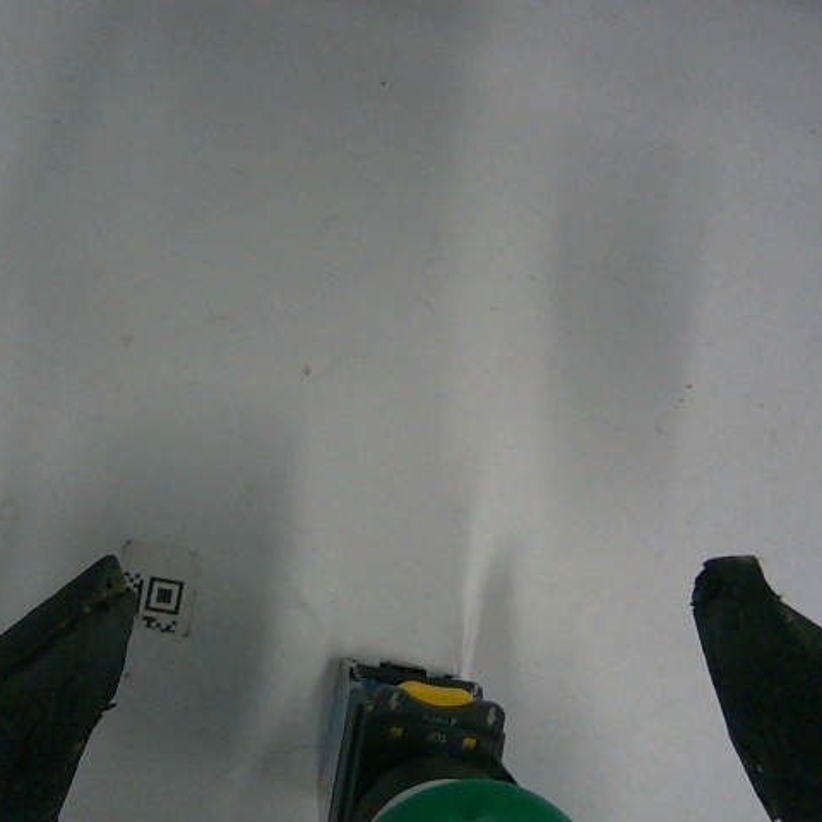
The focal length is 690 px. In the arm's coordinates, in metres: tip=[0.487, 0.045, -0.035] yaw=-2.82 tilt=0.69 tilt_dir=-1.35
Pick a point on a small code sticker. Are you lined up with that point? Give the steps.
Small code sticker: pixel (161, 572)
Spot straight below the gripper: (369, 563)
Gap right in the image: about -0.047 m
Gap up in the image: about -0.003 m
Image right, in the arm's axes = (cos(yaw), sin(yaw)) = (cos(-2.82), sin(-2.82)) = (-0.949, -0.316)
Image up, in the arm's axes = (-sin(yaw), cos(yaw)) = (0.316, -0.949)
Move = gap right * image right + gap up * image up = -0.047 * (-0.949, -0.316) + (-0.003) * (0.316, -0.949) = (0.044, 0.018) m
Target = tip + move = (0.487, 0.045) + (0.044, 0.018) = (0.531, 0.063) m
Length of the move = sqrt(0.044^2 + 0.018^2) = 0.048 m
Lined up (within 0.02 m)? 0.048 >= 0.02, so no
